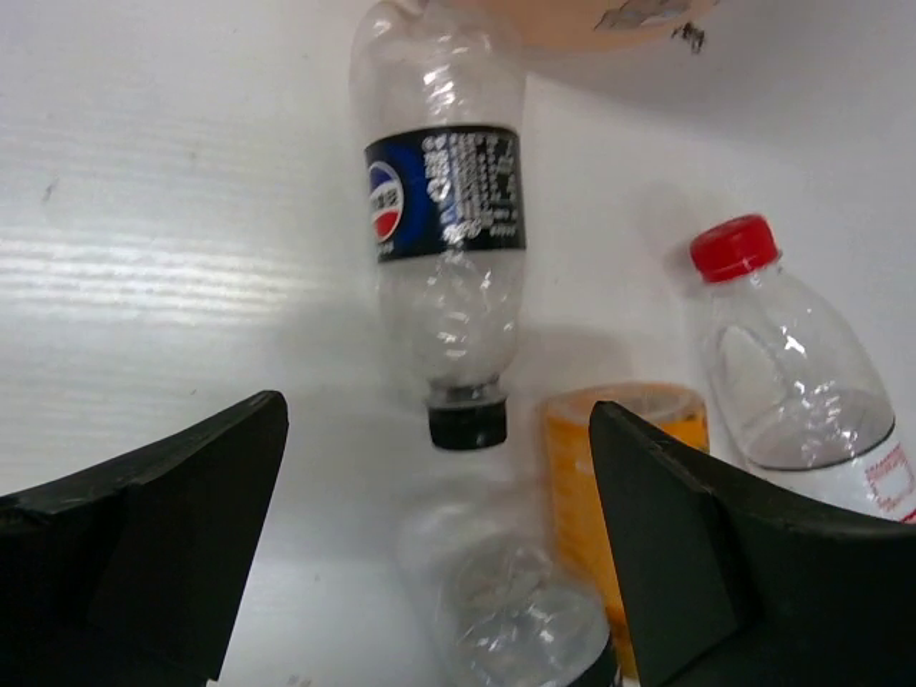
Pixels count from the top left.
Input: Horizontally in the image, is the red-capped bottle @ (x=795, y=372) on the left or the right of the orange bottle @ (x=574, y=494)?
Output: right
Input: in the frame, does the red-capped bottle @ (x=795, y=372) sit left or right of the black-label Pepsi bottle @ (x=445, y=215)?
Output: right
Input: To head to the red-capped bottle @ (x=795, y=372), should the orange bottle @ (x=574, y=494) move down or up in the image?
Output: up
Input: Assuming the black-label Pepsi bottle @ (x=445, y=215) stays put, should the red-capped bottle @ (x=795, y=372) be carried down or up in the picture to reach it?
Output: up
